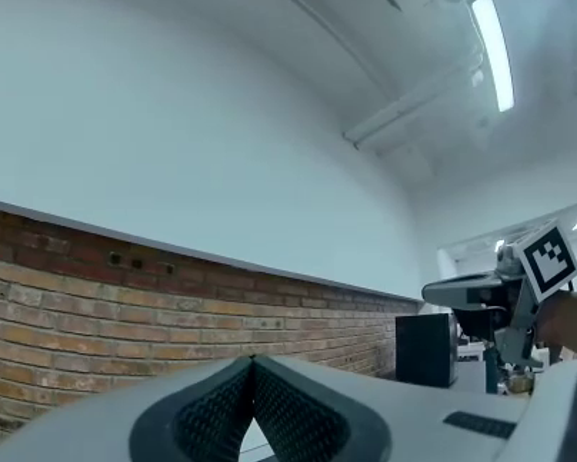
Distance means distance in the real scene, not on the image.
Now find how far pixel (424, 349) is from pixel (389, 276).

approx. 0.69 meters

Estimate depth: pixel (340, 80).

approx. 1.84 meters

Pixel (306, 286) from pixel (274, 149), distance?

approx. 0.79 meters

is pixel (274, 149) nearer to camera compared to pixel (429, 311)

yes

Please determine how far apart pixel (340, 80) and pixel (344, 140) are.

approx. 0.56 meters

